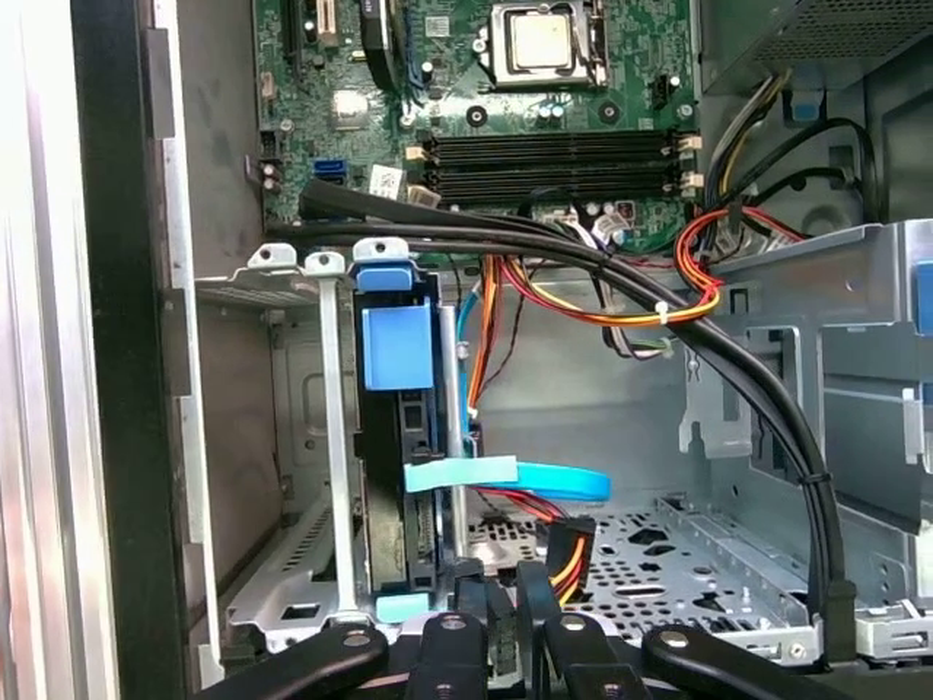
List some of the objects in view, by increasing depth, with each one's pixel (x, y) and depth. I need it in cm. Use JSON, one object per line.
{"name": "black cable bundle", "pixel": [830, 595], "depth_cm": 18.0}
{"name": "black power connector", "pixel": [564, 535], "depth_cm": 19.6}
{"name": "red and yellow wire", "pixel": [490, 299], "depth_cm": 26.9}
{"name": "green motherboard", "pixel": [319, 99], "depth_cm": 31.8}
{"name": "black RAM slot", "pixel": [556, 146], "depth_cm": 32.0}
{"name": "black RAM slot", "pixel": [613, 171], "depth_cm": 32.1}
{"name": "black RAM slot", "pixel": [661, 137], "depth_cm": 32.1}
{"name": "black cable bundle", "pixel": [873, 207], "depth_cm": 32.8}

